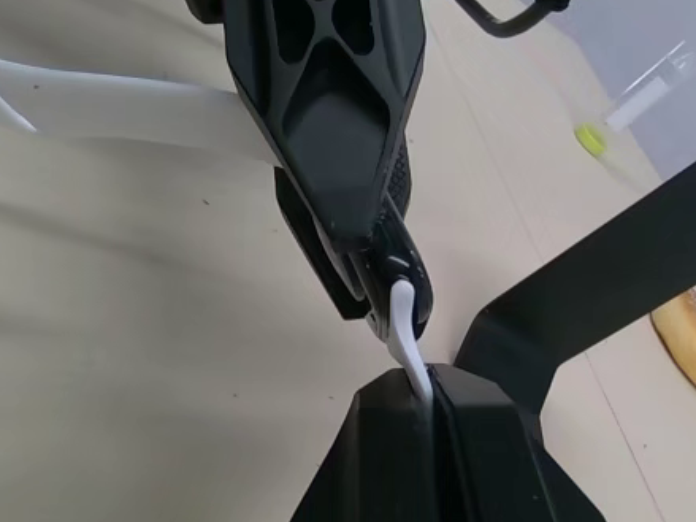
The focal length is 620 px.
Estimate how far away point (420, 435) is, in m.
0.072
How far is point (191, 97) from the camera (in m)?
0.093
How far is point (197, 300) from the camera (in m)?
0.198
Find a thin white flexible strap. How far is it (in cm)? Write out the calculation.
Location: (405, 349)
Edges: (394, 282), (414, 391)
Size in the image = sqrt((414 - 394)^2 + (391 - 282)^2) = 111 px
Real size: about 1.5 cm
Distance from the camera = focal length * real size / size in the image = 620 * 1.5 / 111 = 8.4 cm
